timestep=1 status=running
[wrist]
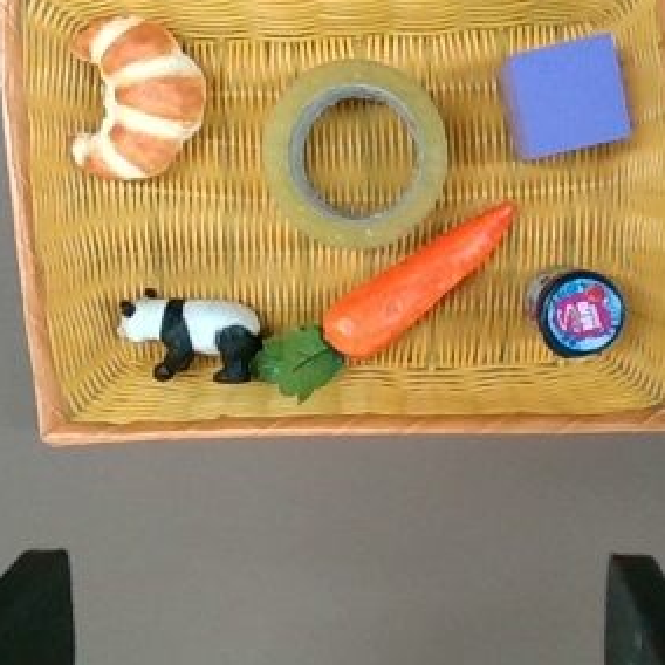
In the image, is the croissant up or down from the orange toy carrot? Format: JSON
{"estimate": "up"}
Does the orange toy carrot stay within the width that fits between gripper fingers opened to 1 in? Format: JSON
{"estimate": false}
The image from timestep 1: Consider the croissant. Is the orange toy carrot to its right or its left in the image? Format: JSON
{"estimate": "right"}
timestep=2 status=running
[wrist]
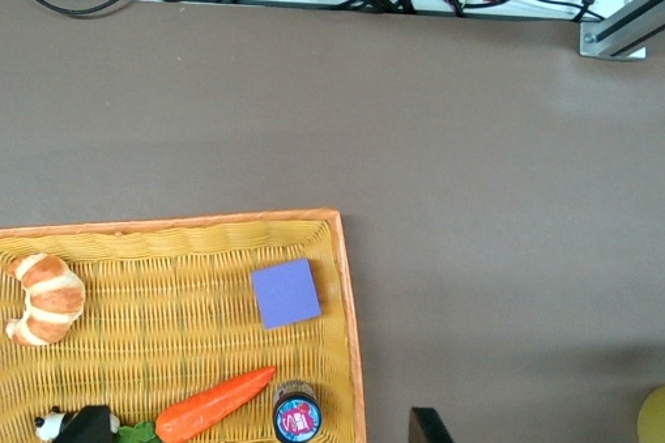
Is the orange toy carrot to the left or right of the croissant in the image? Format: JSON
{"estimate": "right"}
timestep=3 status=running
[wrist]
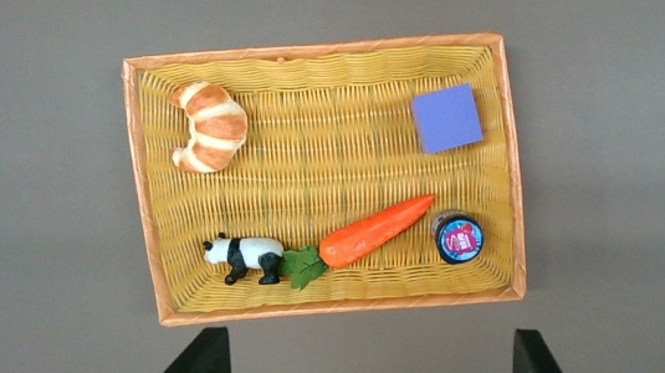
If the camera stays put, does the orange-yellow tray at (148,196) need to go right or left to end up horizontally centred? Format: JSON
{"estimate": "right"}
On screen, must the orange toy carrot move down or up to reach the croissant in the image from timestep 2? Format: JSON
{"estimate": "up"}
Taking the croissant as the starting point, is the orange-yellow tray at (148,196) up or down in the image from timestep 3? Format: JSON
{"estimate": "down"}
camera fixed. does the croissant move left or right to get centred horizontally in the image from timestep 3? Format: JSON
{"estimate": "right"}
